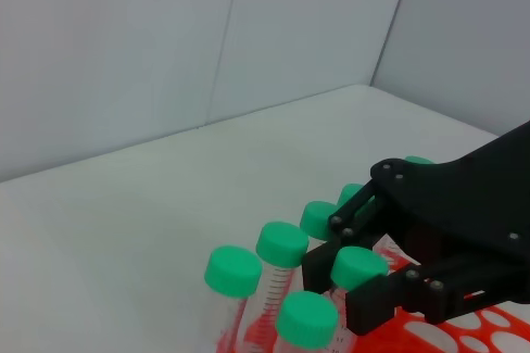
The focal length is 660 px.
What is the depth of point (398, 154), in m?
0.731
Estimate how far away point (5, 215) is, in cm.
45.5
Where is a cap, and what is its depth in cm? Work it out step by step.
Position in the image: (358, 266)
Endpoints: (331, 277), (377, 254)
Size in pixels = √((377 - 331)² + (277 - 254)²) = 51 px
Actual size ≈ 2.0 cm
Depth = focal length × actual size / size in pixels = 660 × 2.0 / 51 = 25.9 cm
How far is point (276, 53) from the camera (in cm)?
73.6
